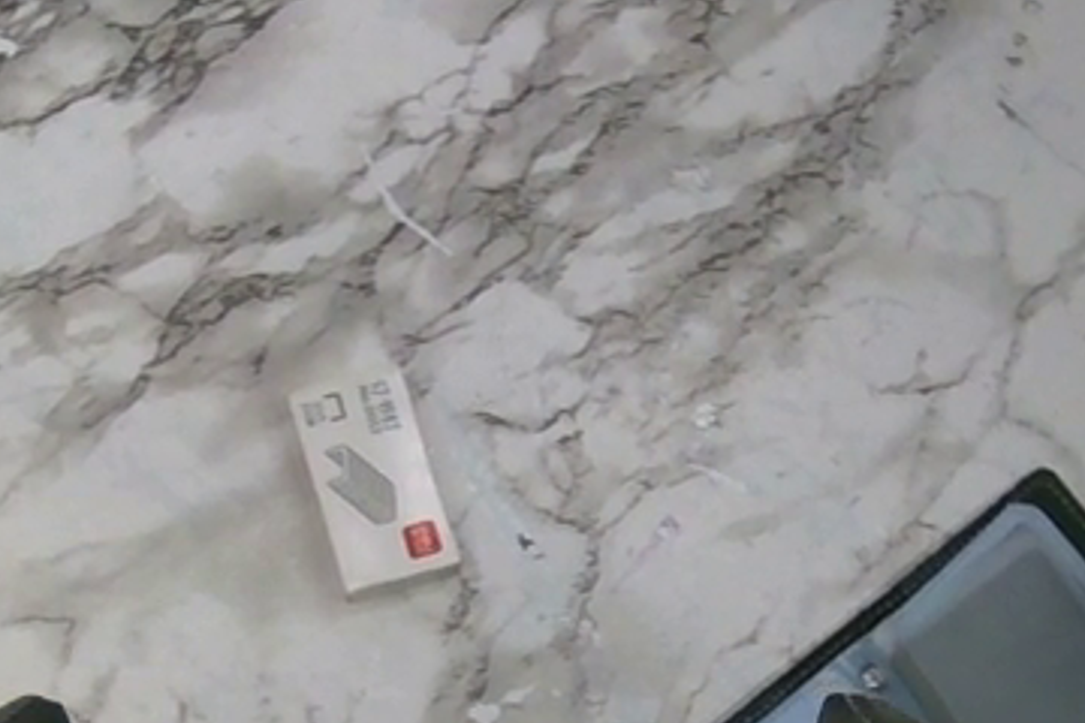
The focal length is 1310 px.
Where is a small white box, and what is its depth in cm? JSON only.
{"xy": [390, 528], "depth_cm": 32.7}
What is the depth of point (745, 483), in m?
0.35
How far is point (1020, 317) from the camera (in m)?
0.37
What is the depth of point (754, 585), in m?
0.35
